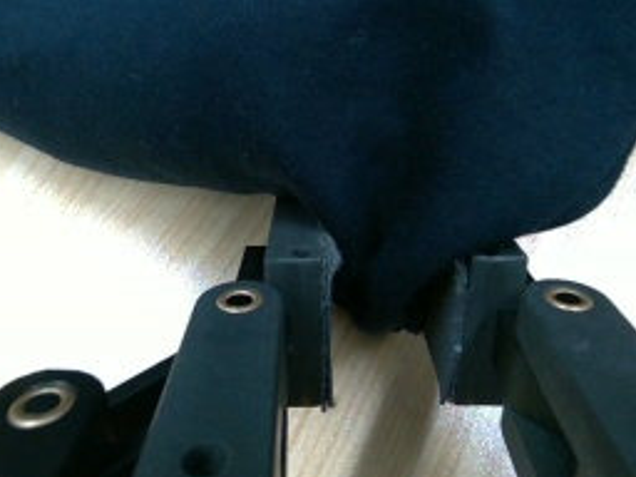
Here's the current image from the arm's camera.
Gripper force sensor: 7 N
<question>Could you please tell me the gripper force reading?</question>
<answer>7 N</answer>
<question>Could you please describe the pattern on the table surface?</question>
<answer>Light wood grain</answer>
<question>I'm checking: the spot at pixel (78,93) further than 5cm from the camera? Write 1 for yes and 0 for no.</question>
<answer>1</answer>
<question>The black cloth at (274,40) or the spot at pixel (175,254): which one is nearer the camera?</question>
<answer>black cloth at (274,40)</answer>
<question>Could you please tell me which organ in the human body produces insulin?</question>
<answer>The pancreas</answer>
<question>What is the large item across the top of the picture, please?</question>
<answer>Dark blue fabric</answer>
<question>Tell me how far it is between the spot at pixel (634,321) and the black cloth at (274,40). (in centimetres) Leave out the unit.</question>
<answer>8.8</answer>
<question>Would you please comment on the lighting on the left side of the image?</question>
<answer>The tabletop on the left is brightly lit and looks washed out to white.</answer>
